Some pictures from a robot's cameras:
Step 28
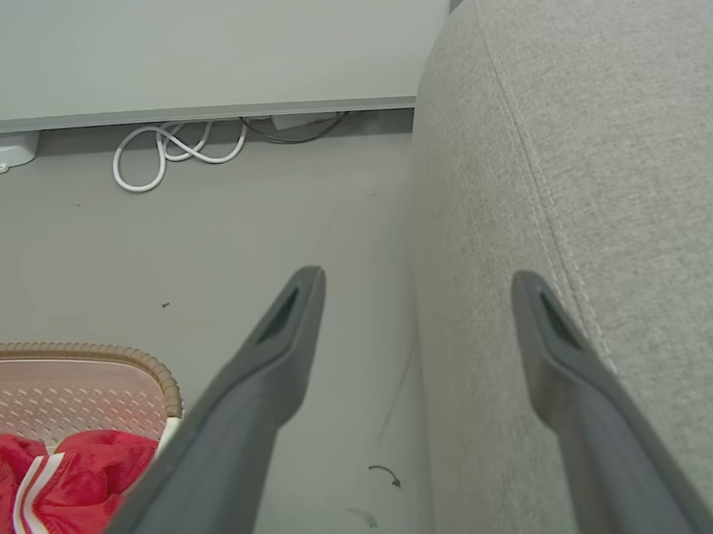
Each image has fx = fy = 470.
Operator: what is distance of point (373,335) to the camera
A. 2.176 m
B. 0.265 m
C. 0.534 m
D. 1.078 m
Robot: C
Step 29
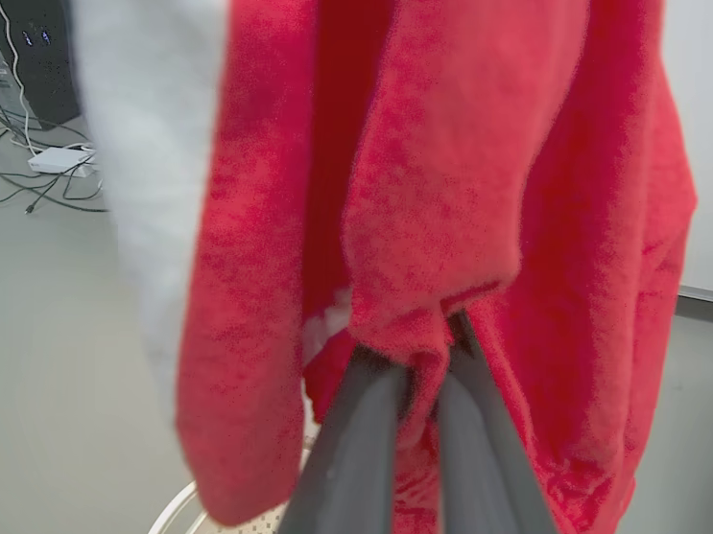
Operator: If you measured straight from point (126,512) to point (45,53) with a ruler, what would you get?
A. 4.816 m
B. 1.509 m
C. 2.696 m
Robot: B
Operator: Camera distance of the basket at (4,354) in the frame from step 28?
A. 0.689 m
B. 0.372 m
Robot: B
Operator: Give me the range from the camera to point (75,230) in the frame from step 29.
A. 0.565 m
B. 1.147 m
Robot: B
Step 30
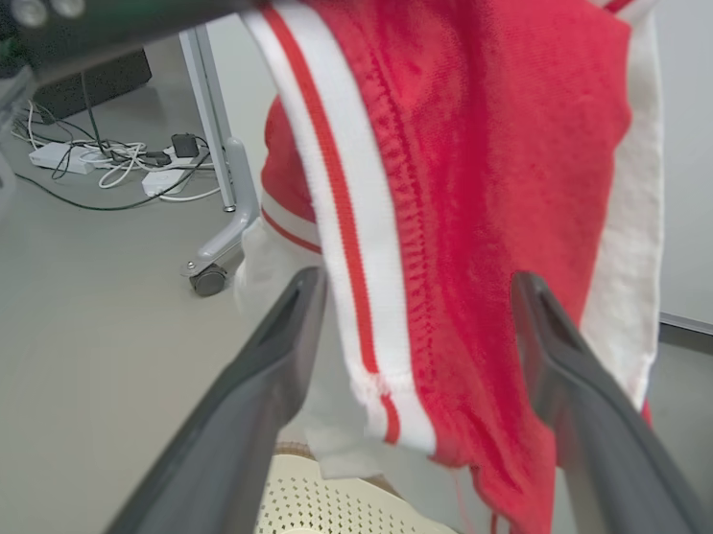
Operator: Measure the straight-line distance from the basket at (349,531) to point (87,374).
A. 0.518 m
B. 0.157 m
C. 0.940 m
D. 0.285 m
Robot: A
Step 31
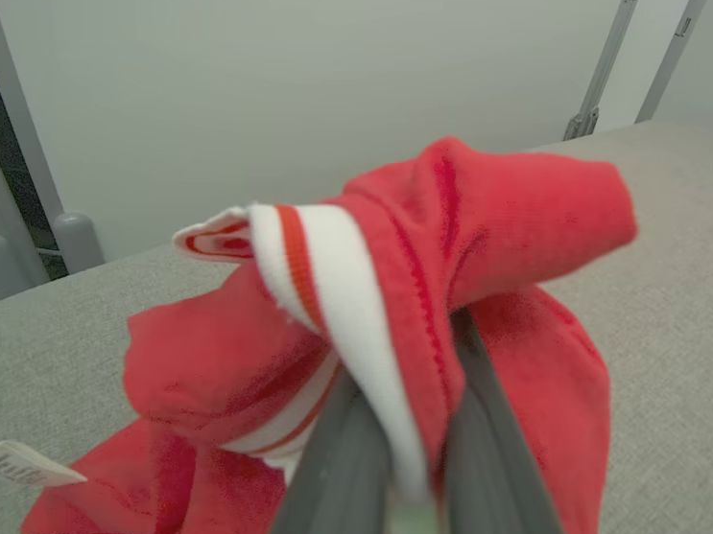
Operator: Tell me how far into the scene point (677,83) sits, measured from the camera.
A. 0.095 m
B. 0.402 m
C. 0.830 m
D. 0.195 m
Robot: C
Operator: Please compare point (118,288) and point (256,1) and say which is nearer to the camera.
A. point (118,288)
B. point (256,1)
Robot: A
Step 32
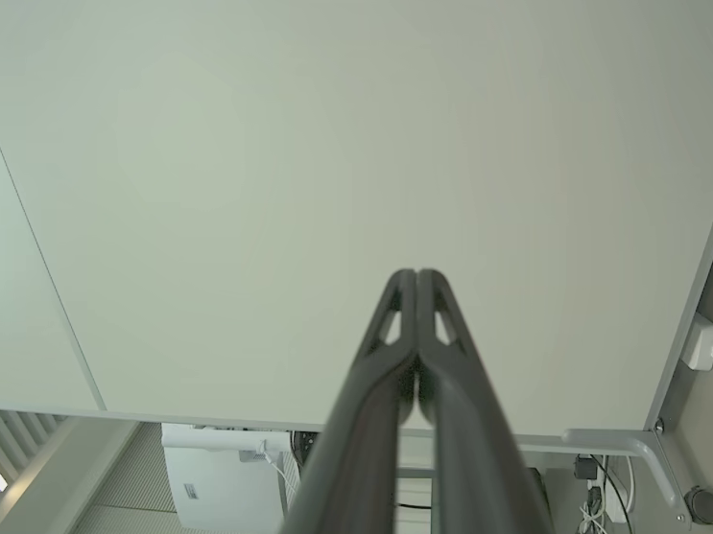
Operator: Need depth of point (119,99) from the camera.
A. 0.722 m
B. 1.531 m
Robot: A
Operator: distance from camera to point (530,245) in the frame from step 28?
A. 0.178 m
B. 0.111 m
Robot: A
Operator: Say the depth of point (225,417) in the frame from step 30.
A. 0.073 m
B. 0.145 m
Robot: A
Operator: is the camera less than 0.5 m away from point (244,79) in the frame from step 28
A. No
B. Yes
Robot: A
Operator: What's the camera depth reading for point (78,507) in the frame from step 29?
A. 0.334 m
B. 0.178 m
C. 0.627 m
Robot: C
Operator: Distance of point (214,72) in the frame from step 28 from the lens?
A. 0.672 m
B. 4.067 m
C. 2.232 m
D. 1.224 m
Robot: A
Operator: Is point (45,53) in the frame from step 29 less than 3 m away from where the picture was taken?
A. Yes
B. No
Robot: A
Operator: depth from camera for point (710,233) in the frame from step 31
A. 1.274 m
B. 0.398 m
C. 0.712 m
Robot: B
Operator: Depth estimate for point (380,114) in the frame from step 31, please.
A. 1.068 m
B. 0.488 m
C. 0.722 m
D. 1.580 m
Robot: C
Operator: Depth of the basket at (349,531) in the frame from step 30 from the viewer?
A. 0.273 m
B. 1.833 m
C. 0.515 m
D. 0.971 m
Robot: C
